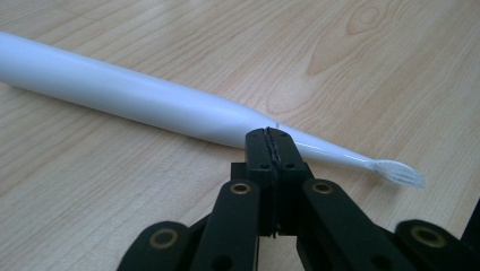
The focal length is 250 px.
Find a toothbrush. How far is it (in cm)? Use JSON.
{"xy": [140, 98], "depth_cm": 12.2}
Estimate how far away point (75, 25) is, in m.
0.157
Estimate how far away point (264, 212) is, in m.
0.080
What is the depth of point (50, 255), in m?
0.108
